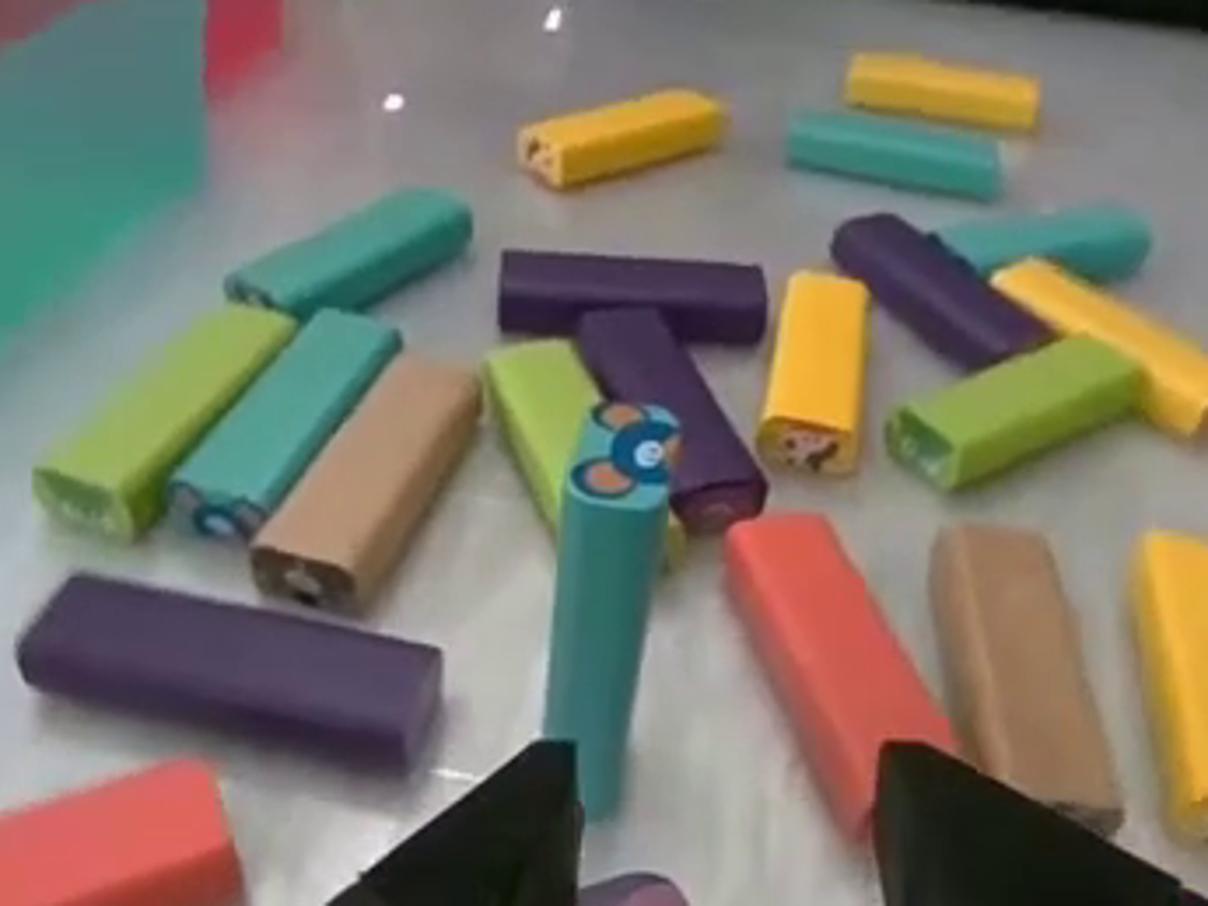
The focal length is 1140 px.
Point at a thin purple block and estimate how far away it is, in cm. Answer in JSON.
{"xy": [940, 295], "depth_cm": 32.3}
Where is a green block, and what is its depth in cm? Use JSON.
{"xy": [99, 480], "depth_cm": 24.2}
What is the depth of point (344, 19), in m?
0.481
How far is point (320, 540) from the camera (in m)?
0.234
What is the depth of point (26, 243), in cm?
29.9
